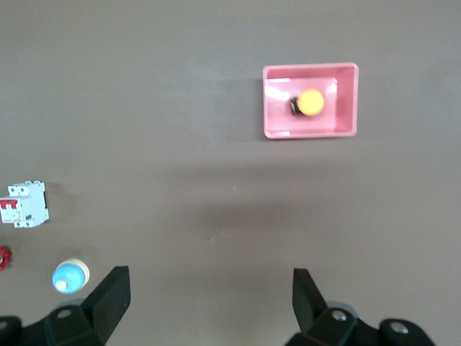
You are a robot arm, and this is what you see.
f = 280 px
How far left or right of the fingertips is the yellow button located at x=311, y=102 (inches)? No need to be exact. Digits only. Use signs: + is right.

+5

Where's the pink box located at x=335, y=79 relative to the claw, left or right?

right

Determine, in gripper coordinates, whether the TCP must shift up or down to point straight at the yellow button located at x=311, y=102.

up

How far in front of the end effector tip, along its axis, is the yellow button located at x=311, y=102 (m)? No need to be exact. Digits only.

0.28

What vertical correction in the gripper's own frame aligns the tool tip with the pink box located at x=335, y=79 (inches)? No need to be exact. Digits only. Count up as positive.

+7

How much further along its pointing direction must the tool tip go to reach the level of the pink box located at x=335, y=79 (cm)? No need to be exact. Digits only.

35

